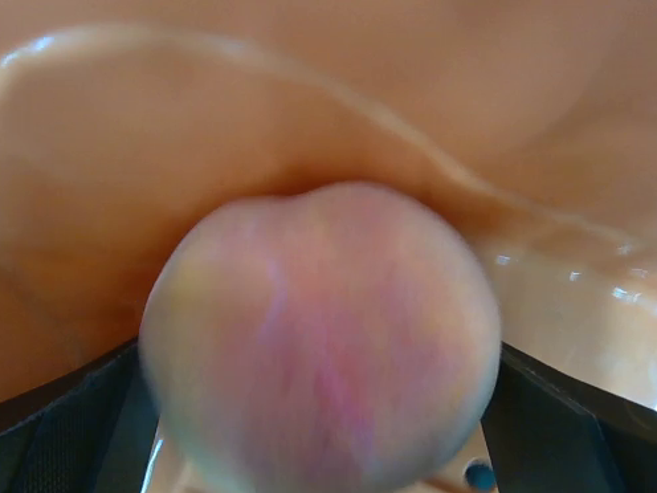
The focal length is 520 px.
* **fingertips to the blurred peach ball near 323,362:** 41 mm
